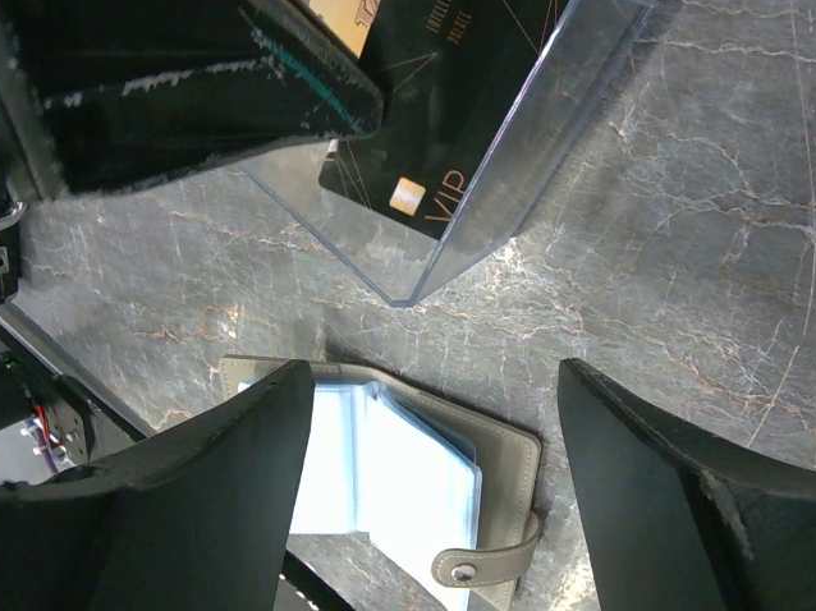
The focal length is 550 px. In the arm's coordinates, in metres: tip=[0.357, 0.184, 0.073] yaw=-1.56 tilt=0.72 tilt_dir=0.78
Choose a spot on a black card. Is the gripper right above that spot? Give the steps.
Black card: pixel (452, 49)
Going straight down, the gripper lands at: (531, 294)
Error right in the image: about -0.018 m
Error up in the image: about 0.080 m
Image right, in the arm's axes = (cos(yaw), sin(yaw)) = (cos(-1.56), sin(-1.56)) = (0.011, -1.000)
Image up, in the arm's axes = (-sin(yaw), cos(yaw)) = (1.000, 0.011)
Move = error right * image right + error up * image up = -0.018 * (0.011, -1.000) + 0.080 * (1.000, 0.011) = (0.080, 0.019) m
New position = tip + move = (0.357, 0.184) + (0.080, 0.019) = (0.437, 0.203) m
Distance to move = sqrt(0.080^2 + 0.019^2) = 0.082 m
Lined up (within 0.02 m)? 0.082 >= 0.02, so no
